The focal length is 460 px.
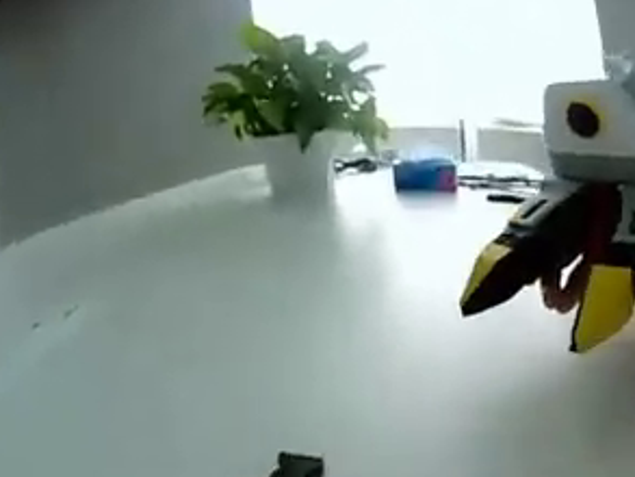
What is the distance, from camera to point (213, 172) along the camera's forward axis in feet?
7.729

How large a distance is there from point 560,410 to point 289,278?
26.7 centimetres

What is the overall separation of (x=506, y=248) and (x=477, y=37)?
208.9 centimetres

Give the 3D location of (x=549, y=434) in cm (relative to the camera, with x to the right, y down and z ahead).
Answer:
(11.5, 8.5, 18.6)

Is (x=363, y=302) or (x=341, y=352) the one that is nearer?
(x=341, y=352)

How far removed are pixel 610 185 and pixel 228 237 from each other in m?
0.462

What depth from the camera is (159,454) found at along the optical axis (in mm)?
188

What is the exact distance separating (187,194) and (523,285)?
0.945m

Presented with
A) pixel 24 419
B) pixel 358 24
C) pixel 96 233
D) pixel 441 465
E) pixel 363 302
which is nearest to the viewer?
pixel 441 465

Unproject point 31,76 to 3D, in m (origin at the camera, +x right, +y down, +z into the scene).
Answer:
(-1.691, -1.131, 2.371)

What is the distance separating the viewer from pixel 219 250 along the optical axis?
537 mm

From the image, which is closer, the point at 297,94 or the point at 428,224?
the point at 428,224

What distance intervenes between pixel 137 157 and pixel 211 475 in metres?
2.483

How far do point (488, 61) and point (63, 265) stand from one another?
6.676 ft

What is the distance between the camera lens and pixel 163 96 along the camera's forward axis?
2.296m

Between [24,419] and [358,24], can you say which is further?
[358,24]

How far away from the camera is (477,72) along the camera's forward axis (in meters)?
2.005

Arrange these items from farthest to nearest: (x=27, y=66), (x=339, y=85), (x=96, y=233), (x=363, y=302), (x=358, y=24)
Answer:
(x=27, y=66) → (x=358, y=24) → (x=339, y=85) → (x=96, y=233) → (x=363, y=302)

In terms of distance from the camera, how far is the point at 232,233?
617 millimetres

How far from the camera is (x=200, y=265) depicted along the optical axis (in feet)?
1.584

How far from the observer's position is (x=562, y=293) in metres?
0.261

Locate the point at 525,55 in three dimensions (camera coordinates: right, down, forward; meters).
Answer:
(0.989, -0.909, 1.903)

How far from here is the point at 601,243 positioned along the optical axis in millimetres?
259
